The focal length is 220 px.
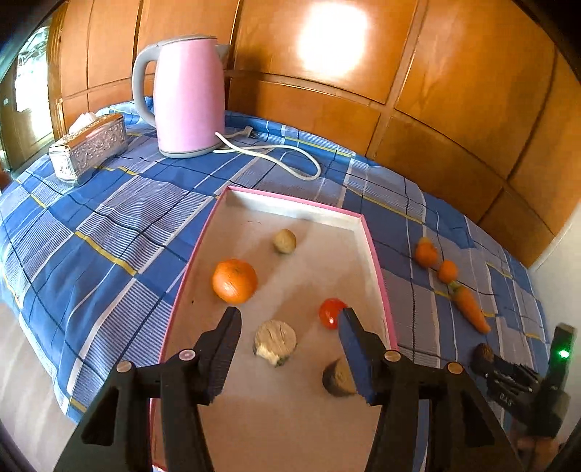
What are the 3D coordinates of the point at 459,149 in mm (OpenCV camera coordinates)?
(407, -246, 371)

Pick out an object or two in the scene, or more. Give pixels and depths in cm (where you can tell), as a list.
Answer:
- pink kettle (187, 98): 28.9 cm
- white cord (279, 163)
- dark stub (338, 378): 14.7 cm
- pink-rimmed tray (374, 261): 24.1 cm
- pale round slice (275, 341): 16.0 cm
- beige ball (284, 240): 24.0 cm

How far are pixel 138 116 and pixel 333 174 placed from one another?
63.8cm

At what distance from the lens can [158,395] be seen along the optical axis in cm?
6.1

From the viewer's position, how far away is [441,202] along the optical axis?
0.438m

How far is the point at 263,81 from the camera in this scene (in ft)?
1.333

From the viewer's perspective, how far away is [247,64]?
0.380 m

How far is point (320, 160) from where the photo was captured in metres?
0.435

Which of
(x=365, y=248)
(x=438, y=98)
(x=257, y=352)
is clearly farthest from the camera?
(x=438, y=98)

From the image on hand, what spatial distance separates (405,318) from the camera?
231 mm

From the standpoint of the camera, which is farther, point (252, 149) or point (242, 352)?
point (252, 149)

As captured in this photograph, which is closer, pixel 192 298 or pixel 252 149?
pixel 192 298

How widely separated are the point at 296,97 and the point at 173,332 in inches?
20.03

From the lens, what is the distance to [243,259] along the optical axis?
236mm

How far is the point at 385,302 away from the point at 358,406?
105 mm

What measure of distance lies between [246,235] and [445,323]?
0.290 metres

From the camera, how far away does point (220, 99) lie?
1.106 feet

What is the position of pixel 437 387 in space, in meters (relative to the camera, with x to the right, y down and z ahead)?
(0.055, 0.050, 0.058)
